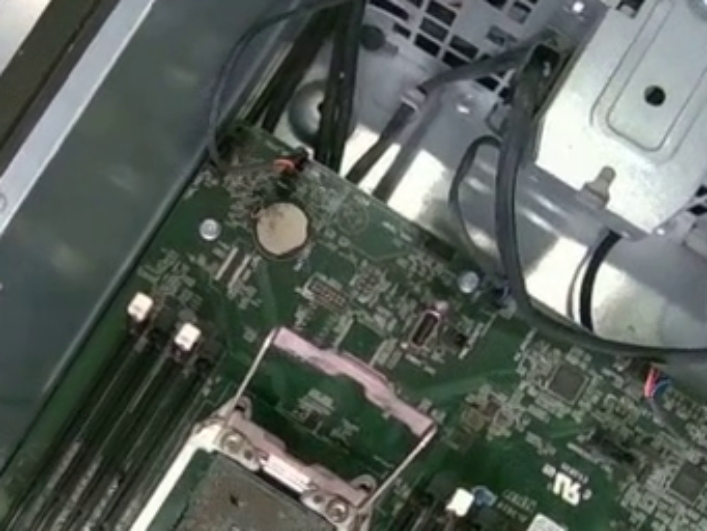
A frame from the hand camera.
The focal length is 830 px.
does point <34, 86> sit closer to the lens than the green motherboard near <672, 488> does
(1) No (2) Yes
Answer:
2
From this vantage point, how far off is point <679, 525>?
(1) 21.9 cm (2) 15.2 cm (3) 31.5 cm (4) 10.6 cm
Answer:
3
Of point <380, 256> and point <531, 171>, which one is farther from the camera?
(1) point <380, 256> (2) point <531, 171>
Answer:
1
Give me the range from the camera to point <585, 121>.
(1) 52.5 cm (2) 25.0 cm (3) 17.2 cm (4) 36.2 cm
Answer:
2
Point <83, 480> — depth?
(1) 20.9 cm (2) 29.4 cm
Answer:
2
